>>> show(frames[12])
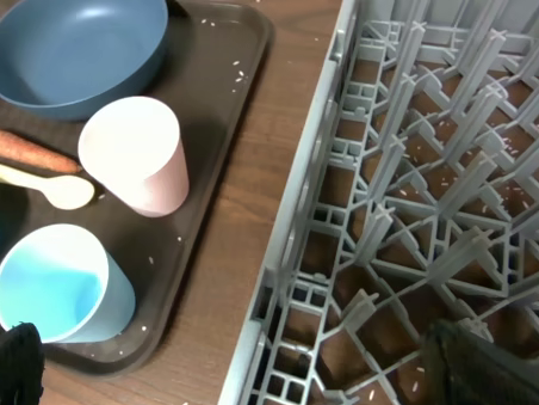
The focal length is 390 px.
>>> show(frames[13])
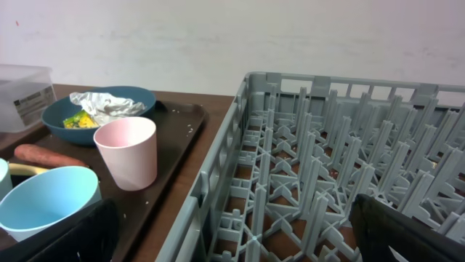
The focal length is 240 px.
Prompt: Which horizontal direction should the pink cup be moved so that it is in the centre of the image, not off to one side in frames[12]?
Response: right

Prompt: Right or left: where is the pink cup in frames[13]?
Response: left

